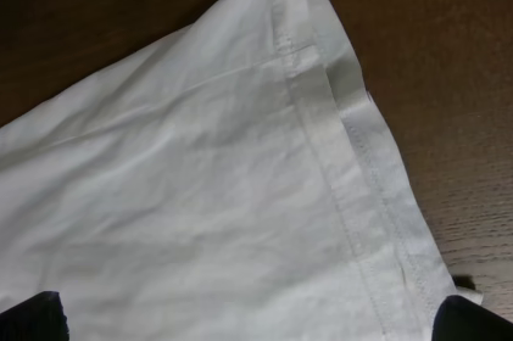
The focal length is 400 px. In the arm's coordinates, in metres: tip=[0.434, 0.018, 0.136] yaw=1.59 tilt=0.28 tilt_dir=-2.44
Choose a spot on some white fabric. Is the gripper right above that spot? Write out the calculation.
White fabric: pixel (189, 196)
Going straight down, the gripper lands at: (294, 179)
Offset right in the picture ≈ -0.064 m
Offset up in the picture ≈ -0.016 m
Picture right, in the arm's axes = (cos(yaw), sin(yaw)) = (cos(1.59), sin(1.59)) = (-0.019, 1.000)
Picture up, in the arm's axes = (-sin(yaw), cos(yaw)) = (-1.000, -0.019)
Move = offset right · picture right + offset up · picture up = -0.064 · (-0.019, 1.000) + (-0.016) · (-1.000, -0.019) = (0.017, -0.064) m
Target = tip + move = (0.434, 0.018) + (0.017, -0.064) = (0.451, -0.046) m
Length of the move = √(0.017² + (-0.064)²) = 0.066 m
Lined up (within 0.02 m)? 0.066 ≥ 0.02, so no
